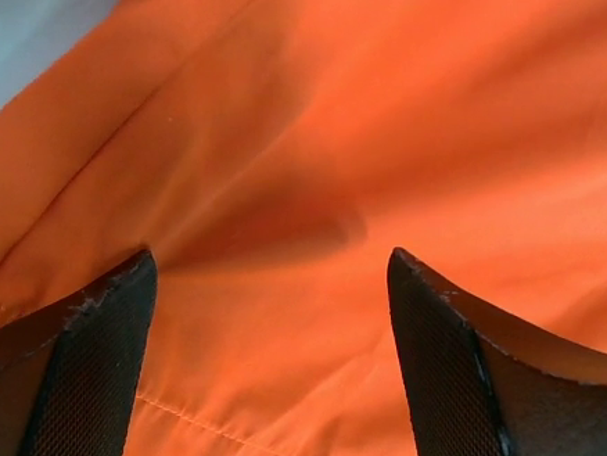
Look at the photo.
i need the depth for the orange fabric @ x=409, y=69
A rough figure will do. Approx. 6 in
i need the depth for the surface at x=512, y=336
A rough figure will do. Approx. 4 in
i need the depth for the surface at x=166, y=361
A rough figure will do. Approx. 6 in
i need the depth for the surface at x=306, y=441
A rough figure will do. Approx. 8 in
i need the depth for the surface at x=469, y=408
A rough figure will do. Approx. 4 in
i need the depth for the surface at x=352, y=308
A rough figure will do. Approx. 7 in
